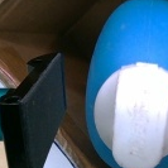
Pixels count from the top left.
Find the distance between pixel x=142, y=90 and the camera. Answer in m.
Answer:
0.110
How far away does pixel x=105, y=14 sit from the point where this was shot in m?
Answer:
0.260
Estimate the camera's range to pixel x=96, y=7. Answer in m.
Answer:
0.260
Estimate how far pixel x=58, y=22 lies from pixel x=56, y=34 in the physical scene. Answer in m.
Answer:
0.021
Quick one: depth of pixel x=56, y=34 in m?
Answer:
0.260
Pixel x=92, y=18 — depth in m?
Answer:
0.263
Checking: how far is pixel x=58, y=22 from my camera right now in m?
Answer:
0.240
